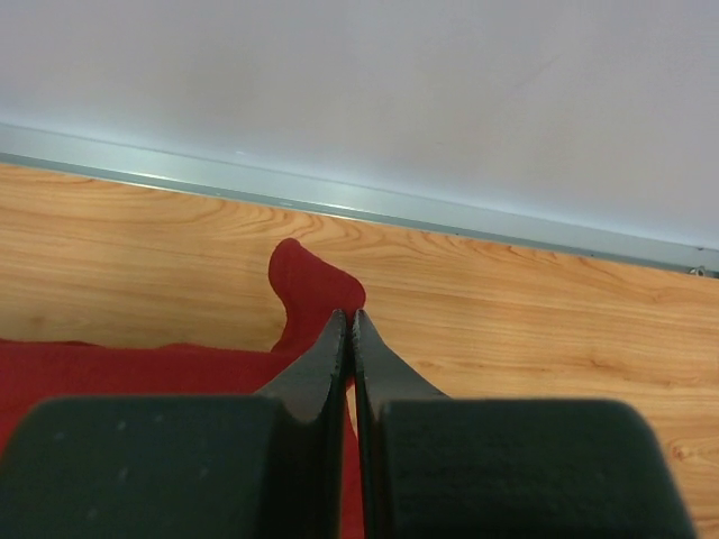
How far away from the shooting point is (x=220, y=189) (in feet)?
1.02

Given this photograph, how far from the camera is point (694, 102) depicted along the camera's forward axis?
0.24 m

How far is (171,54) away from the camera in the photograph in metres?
0.22

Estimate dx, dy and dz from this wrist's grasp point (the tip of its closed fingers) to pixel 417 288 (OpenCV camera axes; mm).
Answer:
(48, -5, 174)

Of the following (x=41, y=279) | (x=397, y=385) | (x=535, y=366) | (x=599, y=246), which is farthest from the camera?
(x=599, y=246)

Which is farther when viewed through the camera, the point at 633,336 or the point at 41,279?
the point at 633,336

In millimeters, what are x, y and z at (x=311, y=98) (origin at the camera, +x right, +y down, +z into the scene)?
(-25, -98, 251)

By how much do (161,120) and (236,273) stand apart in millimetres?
109

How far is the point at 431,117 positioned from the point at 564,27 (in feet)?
0.27

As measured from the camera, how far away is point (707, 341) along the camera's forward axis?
374 mm

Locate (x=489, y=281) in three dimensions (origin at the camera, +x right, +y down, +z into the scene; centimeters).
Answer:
(10.5, 1.1, 34.0)

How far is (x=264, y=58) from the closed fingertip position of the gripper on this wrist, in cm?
15.5

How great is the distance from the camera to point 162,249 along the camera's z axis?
0.29m

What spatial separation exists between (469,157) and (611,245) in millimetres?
186

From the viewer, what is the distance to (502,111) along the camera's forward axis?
25.2 cm

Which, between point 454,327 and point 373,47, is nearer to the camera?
point 373,47

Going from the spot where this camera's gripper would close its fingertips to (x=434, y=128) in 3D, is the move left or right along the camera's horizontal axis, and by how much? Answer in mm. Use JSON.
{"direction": "right", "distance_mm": 51}

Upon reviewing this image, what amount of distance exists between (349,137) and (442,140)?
6.0cm

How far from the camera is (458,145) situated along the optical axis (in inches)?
11.26

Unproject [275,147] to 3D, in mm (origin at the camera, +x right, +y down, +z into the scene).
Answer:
(-54, -82, 299)

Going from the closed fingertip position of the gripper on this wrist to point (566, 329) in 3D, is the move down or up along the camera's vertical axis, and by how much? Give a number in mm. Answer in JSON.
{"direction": "down", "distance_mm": 29}

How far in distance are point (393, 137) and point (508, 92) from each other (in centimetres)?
7.5

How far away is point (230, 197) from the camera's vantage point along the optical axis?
31.3 cm

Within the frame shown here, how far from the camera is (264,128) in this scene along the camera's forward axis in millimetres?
280

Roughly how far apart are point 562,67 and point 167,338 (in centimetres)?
27.1

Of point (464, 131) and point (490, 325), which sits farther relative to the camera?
point (490, 325)

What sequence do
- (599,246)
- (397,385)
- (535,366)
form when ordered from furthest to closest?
(599,246), (535,366), (397,385)
